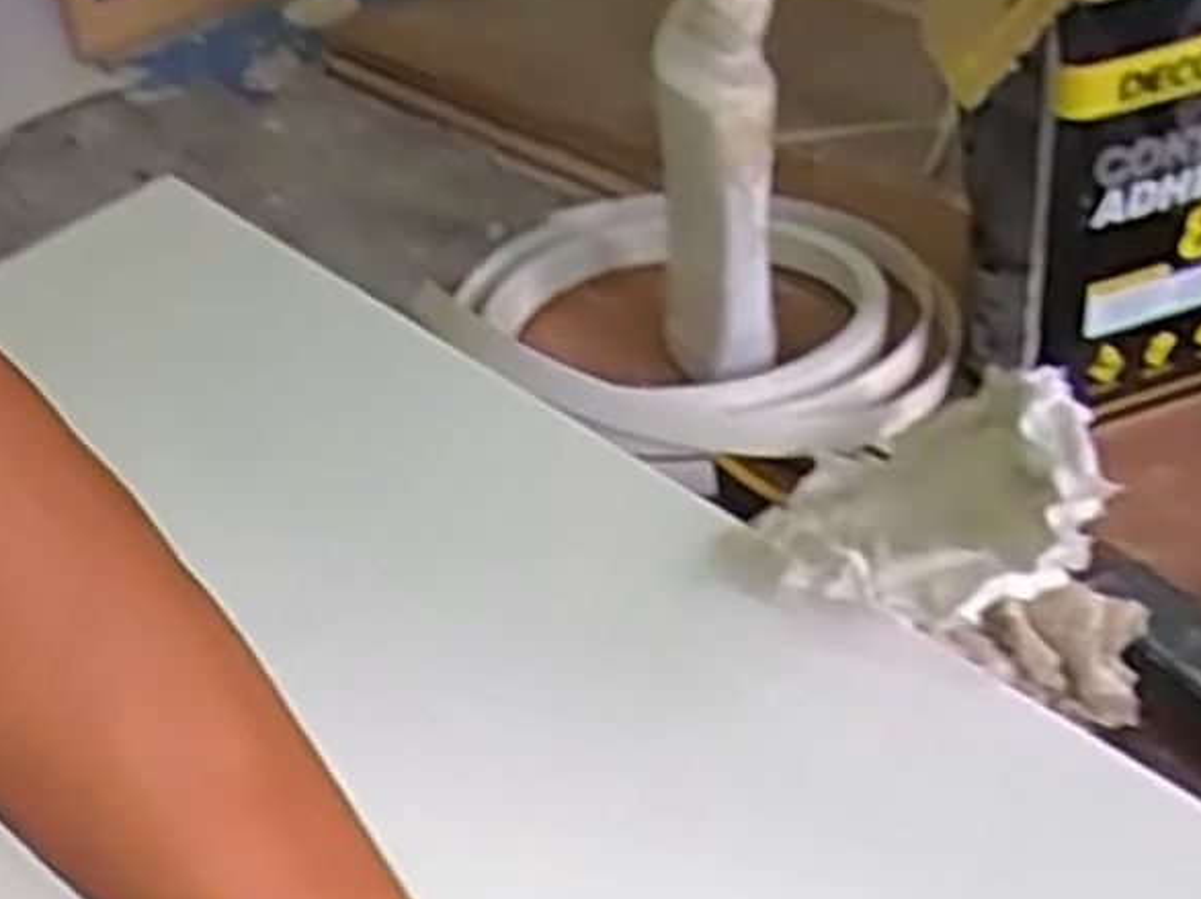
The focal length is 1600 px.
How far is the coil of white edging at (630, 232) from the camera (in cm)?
91.1
